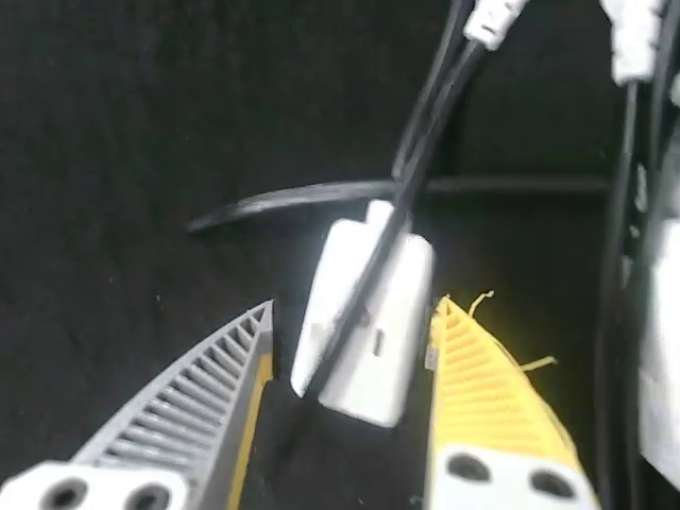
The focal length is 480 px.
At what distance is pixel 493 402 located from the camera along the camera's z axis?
90 mm

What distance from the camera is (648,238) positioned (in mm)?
106

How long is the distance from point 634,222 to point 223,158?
0.121 meters

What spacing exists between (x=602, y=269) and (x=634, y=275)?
0.018 m

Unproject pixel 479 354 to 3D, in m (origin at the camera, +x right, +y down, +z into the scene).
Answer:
(0.032, 0.023, 0.103)

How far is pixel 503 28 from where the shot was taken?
125 millimetres

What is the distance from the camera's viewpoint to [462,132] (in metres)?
0.138

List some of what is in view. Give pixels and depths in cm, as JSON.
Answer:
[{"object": "white outlet socket", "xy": [367, 320], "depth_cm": 13.3}]

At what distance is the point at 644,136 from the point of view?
4.30 inches

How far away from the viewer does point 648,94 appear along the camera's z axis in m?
0.108

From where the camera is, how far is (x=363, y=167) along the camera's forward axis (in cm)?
14.8

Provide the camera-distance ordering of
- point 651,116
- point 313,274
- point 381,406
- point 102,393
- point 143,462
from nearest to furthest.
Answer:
point 143,462 → point 651,116 → point 381,406 → point 313,274 → point 102,393

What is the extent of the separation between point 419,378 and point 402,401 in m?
0.014

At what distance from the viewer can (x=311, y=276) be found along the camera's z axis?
0.503 ft

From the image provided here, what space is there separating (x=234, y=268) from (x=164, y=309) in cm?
3.2

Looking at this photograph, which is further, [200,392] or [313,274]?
[313,274]

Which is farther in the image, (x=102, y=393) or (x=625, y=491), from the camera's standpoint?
(x=102, y=393)

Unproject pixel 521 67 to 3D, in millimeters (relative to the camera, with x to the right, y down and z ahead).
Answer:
(53, -49, 133)
